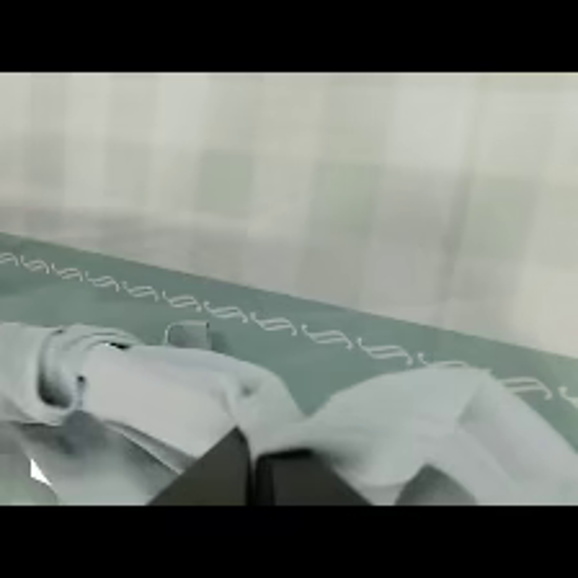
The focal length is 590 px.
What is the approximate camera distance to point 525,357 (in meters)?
0.295

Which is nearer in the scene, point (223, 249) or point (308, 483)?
point (308, 483)

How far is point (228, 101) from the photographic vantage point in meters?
0.361

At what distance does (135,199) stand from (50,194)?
0.276ft

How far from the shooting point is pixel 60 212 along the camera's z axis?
0.446 metres

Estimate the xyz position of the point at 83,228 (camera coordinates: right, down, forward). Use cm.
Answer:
(-12.3, -6.9, 43.7)

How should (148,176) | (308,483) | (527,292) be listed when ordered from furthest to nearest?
(148,176) → (527,292) → (308,483)

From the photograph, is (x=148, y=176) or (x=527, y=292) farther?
(x=148, y=176)

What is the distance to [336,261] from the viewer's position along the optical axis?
0.340 metres

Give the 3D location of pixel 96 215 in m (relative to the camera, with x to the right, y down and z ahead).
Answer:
(-0.112, -0.077, 0.429)

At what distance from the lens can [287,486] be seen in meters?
0.143

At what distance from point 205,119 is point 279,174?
6.4 cm

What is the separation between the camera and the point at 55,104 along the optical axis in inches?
17.09

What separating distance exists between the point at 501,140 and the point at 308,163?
0.103 meters

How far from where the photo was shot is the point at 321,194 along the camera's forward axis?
13.34 inches

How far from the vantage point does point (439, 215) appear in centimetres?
30.7

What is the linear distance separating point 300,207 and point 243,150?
0.052 metres

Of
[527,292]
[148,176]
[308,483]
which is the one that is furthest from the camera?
[148,176]

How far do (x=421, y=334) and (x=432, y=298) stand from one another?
20 millimetres

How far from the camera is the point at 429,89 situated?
0.302 meters

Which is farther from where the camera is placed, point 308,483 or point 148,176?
point 148,176

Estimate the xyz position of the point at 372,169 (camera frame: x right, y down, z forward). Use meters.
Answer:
(0.066, -0.083, 0.322)

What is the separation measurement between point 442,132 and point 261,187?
108 mm
